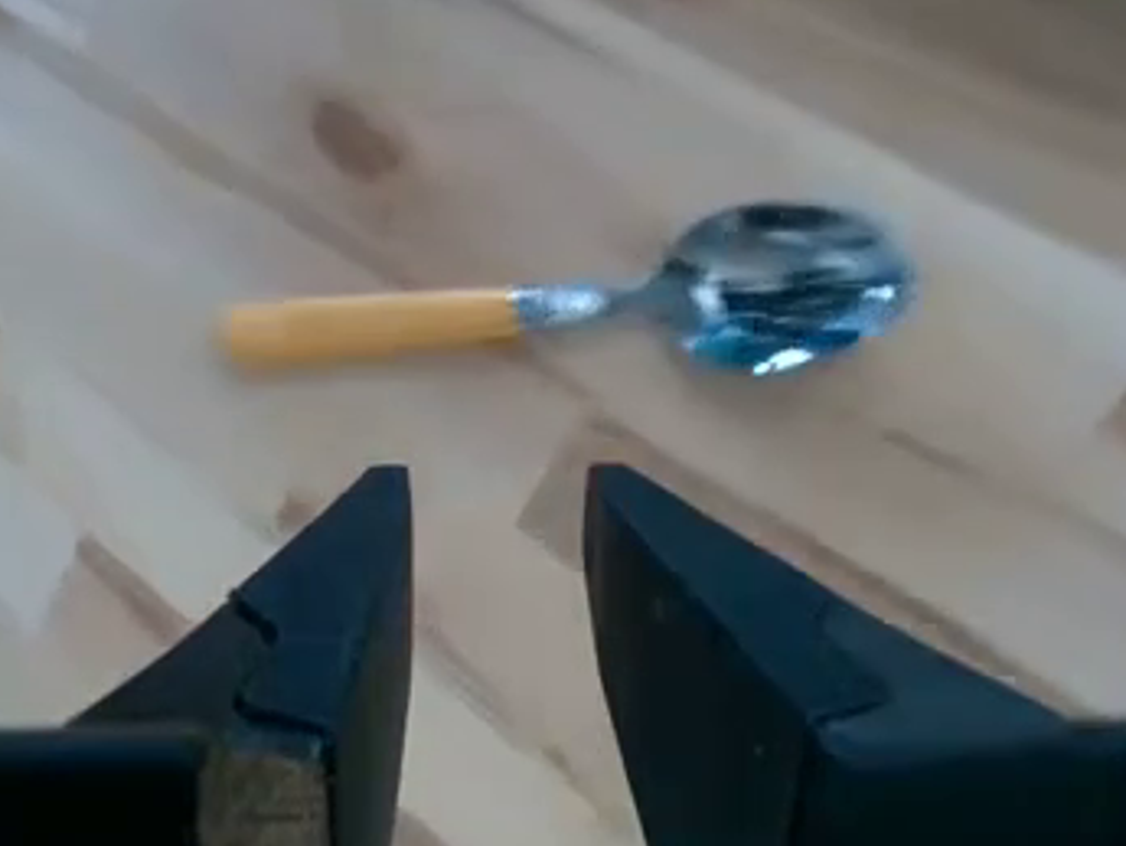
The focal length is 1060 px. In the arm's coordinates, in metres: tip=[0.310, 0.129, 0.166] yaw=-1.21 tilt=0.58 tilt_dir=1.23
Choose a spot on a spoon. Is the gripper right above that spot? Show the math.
Spoon: at (784, 279)
Going straight down, the gripper lands at: (766, 404)
Offset right in the picture ≈ 0.005 m
Offset up in the picture ≈ 0.031 m
Picture right, in the arm's axes = (cos(yaw), sin(yaw)) = (cos(-1.21), sin(-1.21)) = (0.353, -0.936)
Picture up, in the arm's axes = (-sin(yaw), cos(yaw)) = (0.936, 0.353)
Move = offset right · picture right + offset up · picture up = 0.005 · (0.353, -0.936) + 0.031 · (0.936, 0.353) = (0.031, 0.006) m
New position = tip + move = (0.310, 0.129) + (0.031, 0.006) = (0.341, 0.135) m
Distance to move = √(0.031² + 0.006²) = 0.032 m
Lined up (within 0.02 m)? 0.032 ≥ 0.02, so no
